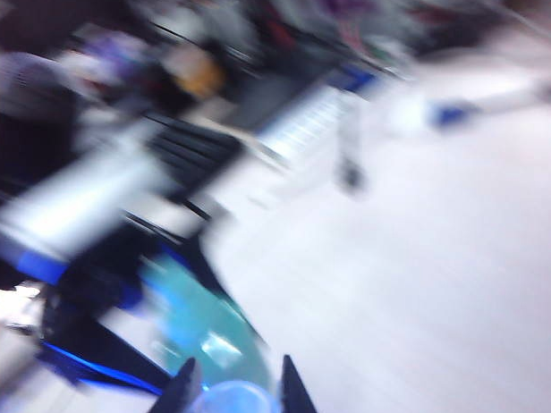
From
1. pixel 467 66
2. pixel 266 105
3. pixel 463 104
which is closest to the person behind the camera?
pixel 463 104

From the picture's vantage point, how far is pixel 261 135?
60.1 cm

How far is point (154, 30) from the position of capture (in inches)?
42.51

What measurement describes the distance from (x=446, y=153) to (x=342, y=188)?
0.11 meters

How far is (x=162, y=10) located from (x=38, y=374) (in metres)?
0.92

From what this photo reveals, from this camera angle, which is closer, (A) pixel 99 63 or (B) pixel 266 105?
(B) pixel 266 105

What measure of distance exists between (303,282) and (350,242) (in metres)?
0.06

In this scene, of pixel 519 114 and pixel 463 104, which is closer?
pixel 519 114

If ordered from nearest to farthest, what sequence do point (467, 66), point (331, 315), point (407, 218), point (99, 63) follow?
1. point (331, 315)
2. point (407, 218)
3. point (467, 66)
4. point (99, 63)

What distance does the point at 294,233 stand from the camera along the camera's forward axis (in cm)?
42.4

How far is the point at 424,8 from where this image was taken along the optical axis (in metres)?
0.58

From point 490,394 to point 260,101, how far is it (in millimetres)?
624

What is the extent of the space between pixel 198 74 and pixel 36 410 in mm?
695

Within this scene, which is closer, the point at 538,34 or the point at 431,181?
the point at 431,181

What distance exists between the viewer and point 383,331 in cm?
29.0

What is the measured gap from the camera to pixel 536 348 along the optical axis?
233mm

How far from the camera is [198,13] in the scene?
99.1cm

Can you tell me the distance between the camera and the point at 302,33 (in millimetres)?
758

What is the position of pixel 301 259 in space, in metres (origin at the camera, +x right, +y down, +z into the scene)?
(0.025, 0.051, 0.389)

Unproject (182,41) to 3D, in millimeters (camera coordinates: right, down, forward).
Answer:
(-212, -378, 940)

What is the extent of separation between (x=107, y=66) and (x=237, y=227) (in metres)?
0.78

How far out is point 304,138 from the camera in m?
0.53

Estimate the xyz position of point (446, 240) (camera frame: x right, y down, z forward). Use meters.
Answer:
(0.135, 0.027, 0.321)
